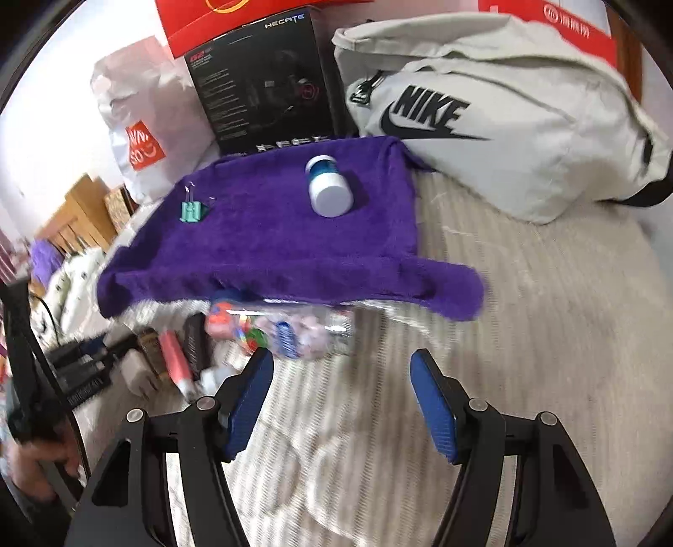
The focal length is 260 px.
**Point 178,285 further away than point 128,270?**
No.

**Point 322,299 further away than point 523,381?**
Yes.

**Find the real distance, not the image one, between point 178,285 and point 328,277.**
13.8 cm.

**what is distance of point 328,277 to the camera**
16.3 cm.

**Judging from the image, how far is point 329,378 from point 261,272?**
8.3 cm.

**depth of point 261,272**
17.0 cm.

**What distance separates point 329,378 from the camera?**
15.4 cm.

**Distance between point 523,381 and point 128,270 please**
39.2 cm.

